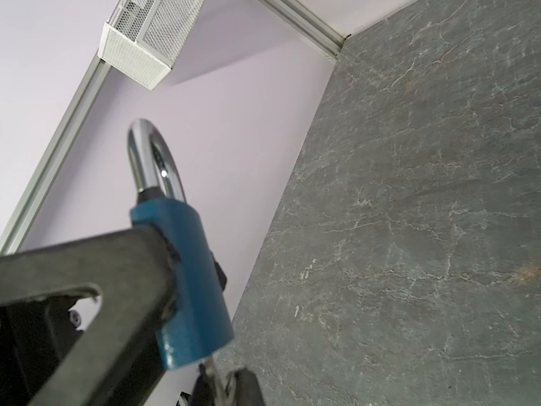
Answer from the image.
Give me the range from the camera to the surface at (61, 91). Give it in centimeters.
54.9 cm
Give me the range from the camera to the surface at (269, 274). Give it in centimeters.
60.2 cm
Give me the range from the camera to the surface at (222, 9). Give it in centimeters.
67.8 cm
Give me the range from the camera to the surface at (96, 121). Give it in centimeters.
58.2 cm
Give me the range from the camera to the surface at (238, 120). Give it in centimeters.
69.5 cm
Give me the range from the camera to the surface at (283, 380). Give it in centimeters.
47.3 cm
